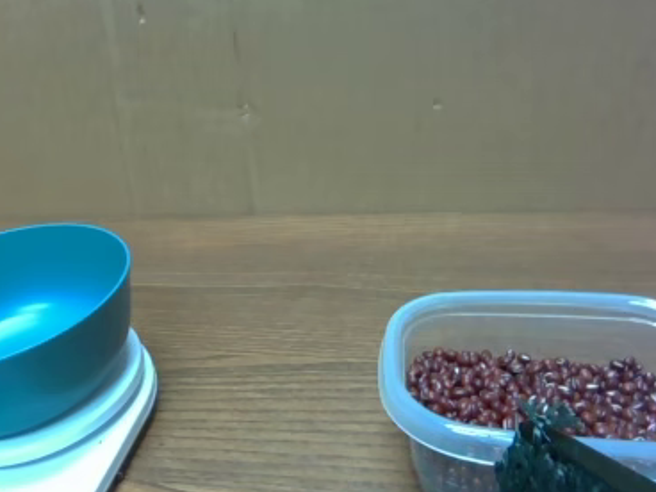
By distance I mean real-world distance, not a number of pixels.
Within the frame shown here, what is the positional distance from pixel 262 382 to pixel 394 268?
0.600 feet

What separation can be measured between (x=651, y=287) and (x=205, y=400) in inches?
13.60

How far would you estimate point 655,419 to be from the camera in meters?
0.295

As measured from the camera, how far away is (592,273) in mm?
504

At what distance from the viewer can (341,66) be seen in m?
0.573

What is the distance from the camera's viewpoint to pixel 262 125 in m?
0.606

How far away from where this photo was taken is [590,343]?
342mm

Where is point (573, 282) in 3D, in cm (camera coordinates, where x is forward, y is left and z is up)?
(49.4, -18.9, -2.9)

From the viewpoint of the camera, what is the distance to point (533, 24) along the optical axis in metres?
0.542

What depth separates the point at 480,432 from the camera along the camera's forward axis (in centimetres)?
25.1

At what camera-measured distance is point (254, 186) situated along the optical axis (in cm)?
63.6

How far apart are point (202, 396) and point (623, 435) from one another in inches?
9.25

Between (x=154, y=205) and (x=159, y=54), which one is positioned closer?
(x=159, y=54)

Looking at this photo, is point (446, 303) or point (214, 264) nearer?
point (446, 303)

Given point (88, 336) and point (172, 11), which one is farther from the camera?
point (172, 11)

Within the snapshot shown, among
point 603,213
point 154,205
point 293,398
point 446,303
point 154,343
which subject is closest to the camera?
point 446,303

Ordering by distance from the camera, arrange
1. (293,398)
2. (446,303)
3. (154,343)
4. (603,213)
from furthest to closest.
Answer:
(603,213) > (154,343) > (293,398) > (446,303)

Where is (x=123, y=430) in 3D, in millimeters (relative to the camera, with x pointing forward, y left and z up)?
(323, 119, -108)

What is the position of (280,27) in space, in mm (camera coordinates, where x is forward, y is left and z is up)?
(561, 47, 213)

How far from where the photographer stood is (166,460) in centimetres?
33.1

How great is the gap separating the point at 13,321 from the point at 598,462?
398 millimetres

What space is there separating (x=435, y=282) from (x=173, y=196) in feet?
1.041

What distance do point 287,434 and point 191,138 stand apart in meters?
0.375
